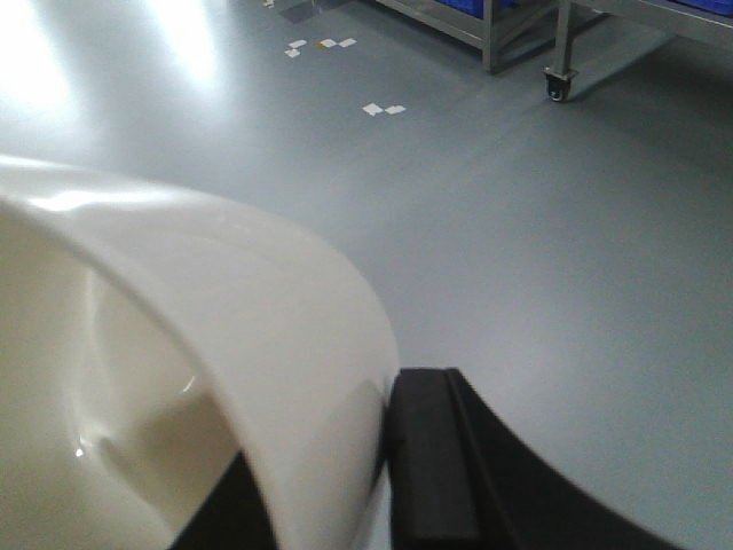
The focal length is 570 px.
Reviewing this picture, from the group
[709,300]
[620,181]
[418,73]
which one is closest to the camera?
[709,300]

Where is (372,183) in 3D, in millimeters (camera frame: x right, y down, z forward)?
(24, -212, 1681)

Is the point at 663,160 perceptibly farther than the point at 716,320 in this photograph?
Yes

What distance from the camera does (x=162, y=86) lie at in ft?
7.46

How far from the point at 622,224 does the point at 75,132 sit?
1895 millimetres

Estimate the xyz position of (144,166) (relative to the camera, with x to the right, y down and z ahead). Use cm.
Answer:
(-73.7, -29.6, 190.6)

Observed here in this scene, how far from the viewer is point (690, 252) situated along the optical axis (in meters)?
1.34

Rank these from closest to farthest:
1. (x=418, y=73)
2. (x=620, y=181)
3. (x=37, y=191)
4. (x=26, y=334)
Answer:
(x=37, y=191), (x=26, y=334), (x=620, y=181), (x=418, y=73)

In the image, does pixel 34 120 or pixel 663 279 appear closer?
pixel 663 279

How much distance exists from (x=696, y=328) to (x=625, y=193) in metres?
0.44

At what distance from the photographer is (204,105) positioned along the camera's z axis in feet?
6.97

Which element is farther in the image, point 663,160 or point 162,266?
point 663,160

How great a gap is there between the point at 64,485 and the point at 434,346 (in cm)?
113.3

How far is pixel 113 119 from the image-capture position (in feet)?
7.04

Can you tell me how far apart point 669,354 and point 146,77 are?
2.14m

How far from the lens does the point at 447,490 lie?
0.09 m

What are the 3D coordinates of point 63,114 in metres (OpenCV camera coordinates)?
(-1.174, -0.550, 2.224)

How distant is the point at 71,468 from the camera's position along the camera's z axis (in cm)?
16.7

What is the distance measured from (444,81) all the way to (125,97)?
1.25m

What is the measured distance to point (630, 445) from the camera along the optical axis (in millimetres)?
1059

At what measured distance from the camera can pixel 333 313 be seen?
0.13 metres

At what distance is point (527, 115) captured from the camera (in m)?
1.80

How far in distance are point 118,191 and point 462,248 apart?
4.489ft
